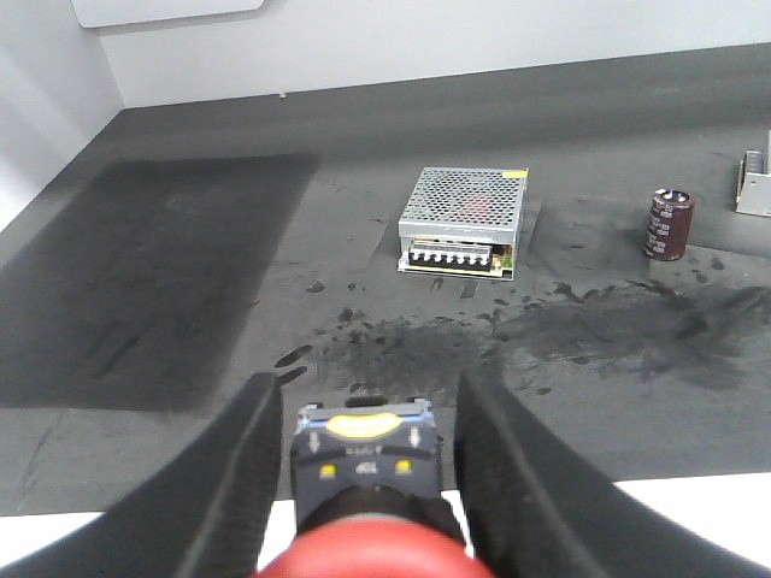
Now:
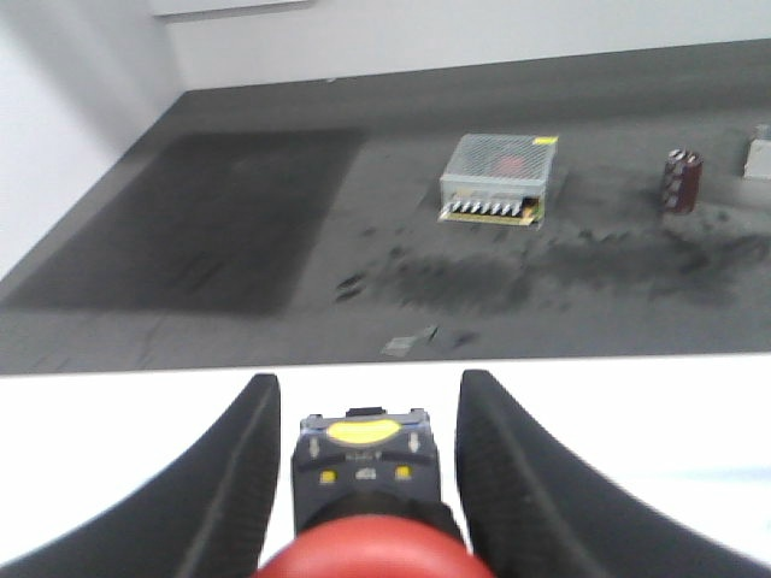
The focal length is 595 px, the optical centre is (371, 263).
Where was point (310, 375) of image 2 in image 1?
hidden
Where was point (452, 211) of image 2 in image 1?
[412, 260]
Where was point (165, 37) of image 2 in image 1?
[96, 50]
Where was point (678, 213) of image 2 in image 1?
[667, 260]
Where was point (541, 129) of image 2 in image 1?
[512, 155]
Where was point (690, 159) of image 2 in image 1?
[680, 200]
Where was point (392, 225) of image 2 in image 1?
[342, 279]
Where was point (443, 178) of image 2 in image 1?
[403, 221]
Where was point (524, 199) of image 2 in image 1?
[494, 245]
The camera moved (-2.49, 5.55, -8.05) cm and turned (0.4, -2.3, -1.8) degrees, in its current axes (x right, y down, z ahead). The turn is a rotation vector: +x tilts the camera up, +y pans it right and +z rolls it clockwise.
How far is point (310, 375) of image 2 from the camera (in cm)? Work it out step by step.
In image 1: hidden, so can't triangulate
Estimated depth ≈ 40.5 cm
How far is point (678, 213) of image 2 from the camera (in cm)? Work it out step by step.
In image 1: (667, 260)
Lens distortion: small
Corrected for the turn = (667, 260) rotated by (-0.4, 2.3, 1.8) degrees = (697, 274)
Shift in y = 274 − 213 = 61 px
Pixels from centre = 274 − 263 = 11 px
Depth = (focal length × move down − pixels from centre × move ahead) / shift = (595 × 5.55 − 11 × (-8.05)) / 61 = (3302.25 − (-88.55)) / 61 = 3390.8 / 61 = 55.6 cm
